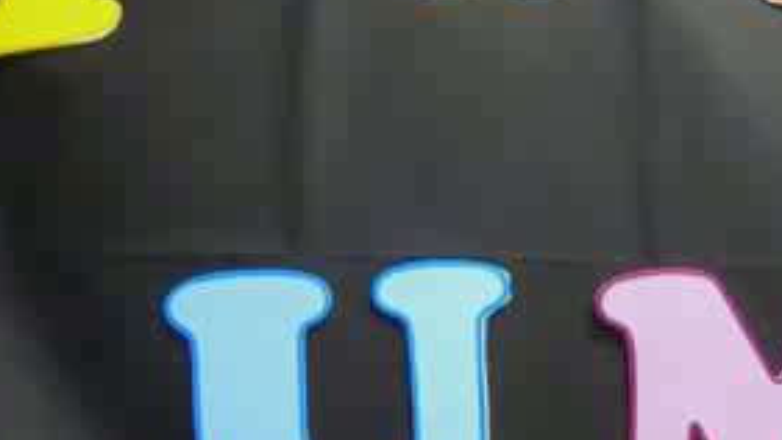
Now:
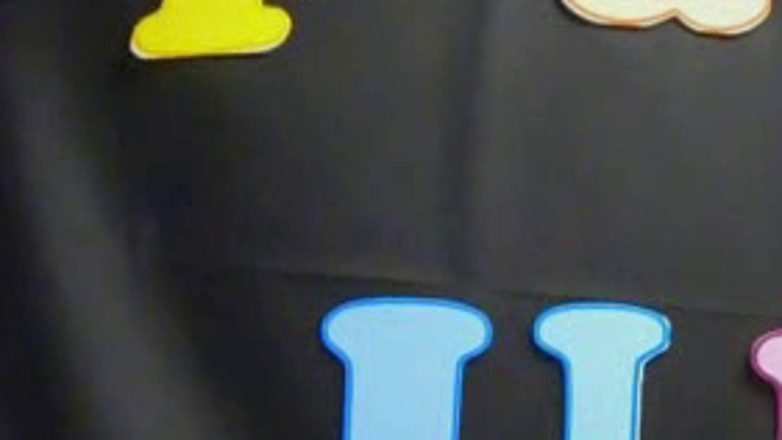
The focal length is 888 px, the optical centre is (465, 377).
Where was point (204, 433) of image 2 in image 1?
[62, 420]
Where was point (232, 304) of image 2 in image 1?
[80, 290]
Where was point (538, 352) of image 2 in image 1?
[379, 315]
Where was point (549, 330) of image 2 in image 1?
[388, 291]
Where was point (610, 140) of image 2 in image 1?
[439, 101]
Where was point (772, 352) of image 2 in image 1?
[617, 298]
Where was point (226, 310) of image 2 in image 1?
[75, 296]
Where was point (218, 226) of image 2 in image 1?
[61, 216]
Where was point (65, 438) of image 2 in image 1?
out of view
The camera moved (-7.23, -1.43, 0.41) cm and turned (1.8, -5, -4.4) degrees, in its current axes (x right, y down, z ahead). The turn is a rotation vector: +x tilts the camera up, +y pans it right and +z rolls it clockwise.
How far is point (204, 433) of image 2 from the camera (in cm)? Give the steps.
Same point in image 1: (62, 420)
Lens distortion: too large to triangulate
Estimated depth ≈ 82.6 cm
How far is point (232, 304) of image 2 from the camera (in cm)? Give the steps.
Same point in image 1: (80, 290)
Lens distortion: too large to triangulate
Estimated depth ≈ 83.9 cm
